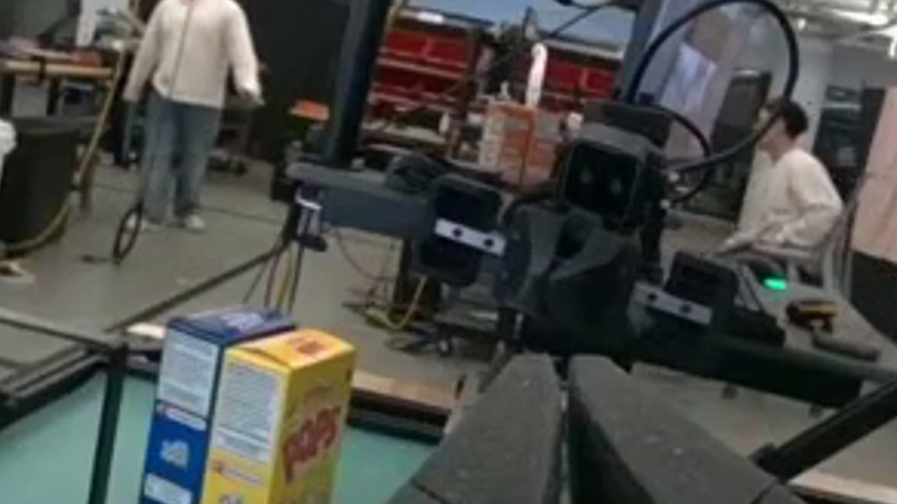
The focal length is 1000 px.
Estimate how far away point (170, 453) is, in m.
0.566
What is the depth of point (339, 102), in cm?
128.9
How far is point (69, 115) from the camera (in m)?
4.403
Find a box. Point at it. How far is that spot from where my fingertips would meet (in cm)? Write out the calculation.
Where the fingertips would meet: pixel (565, 399), depth ≈ 11.0 cm
Box: pixel (290, 373), depth ≈ 52.1 cm
Ahead = object depth - fingertip depth = 52.1 - 11.0 = 41.1 cm
Right of the fingertips ≈ -10.5 cm
Down from the fingertips ≈ 5.8 cm
Total distance = √(ahead² + right² + down²) = √(41.1² + (-10.5)² + 5.8²) = 42.8 cm
